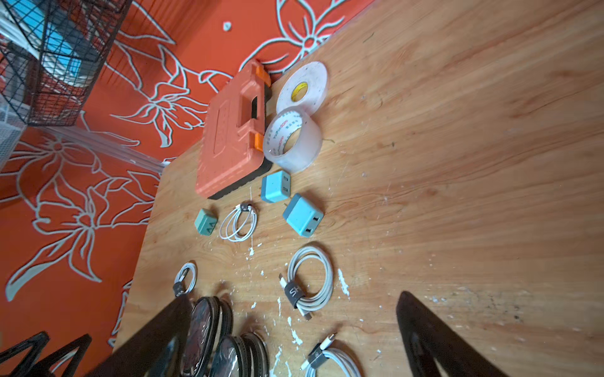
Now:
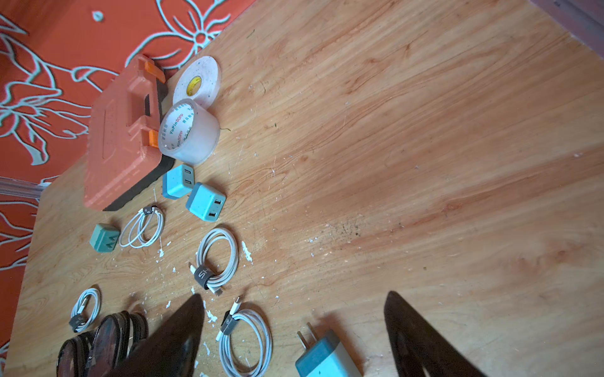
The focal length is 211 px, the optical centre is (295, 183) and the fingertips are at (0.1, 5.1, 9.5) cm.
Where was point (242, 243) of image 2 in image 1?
[338, 271]
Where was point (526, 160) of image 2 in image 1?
out of view
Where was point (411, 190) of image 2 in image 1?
out of view
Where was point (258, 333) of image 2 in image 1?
out of view
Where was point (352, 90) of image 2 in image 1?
[523, 113]
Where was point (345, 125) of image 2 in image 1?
[506, 160]
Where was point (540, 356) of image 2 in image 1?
out of view
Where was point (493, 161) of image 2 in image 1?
out of view
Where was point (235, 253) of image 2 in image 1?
[330, 279]
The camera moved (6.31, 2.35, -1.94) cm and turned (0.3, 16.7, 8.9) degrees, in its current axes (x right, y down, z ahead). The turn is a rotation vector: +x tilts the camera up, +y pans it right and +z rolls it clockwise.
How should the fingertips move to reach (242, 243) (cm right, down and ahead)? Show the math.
Match in image 1: (338, 271)
Lens distortion: small
With the camera's turn undone = (338, 271) rotated by (-0.3, -16.7, -8.9) degrees = (289, 267)
Disparity in x = 289 - 242 = 47 px
Pixels from centre = 289 - 295 = -6 px
Depth = (focal length * move right - pixels from centre * move ahead) / disparity = (211 * 6.31 - (-6) * (-1.94)) / 47 = (1331.41 - 11.64) / 47 = 1319.77 / 47 = 28.1 cm
Right of the camera ≈ -7.1 cm
Down from the camera ≈ 7.4 cm
From the fingertips = (right, down, depth) - fingertips = (-7.1, 7.4, 28.1) - (0.1, 5.1, 9.5) = (-7.2, 2.3, 18.6) cm
Is that point where the fingertips would close? no
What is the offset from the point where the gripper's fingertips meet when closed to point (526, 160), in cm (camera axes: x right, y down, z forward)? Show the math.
Match in image 1: out of view, so can't triangulate
Depth by eye ≈ 17.8 cm
Right of the camera ≈ 19.6 cm
Down from the camera ≈ -1.8 cm
From the fingertips = (right, down, depth) - fingertips = (19.6, -1.8, 17.8) - (0.1, 5.1, 9.5) = (19.5, -6.9, 8.3) cm
Is that point where the fingertips would close? no
